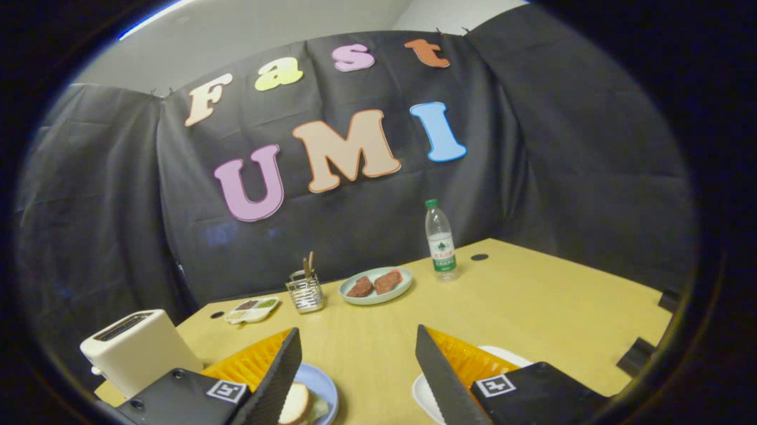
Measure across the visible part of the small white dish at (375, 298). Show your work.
Physical size ≈ 20.7 cm
Edge pixels: (341, 294), (412, 277)
Size in the image = √((412 − 341)² + (294 − 277)²) = 73 px
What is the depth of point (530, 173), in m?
0.827
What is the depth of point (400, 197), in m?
0.885
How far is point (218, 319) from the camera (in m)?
0.636
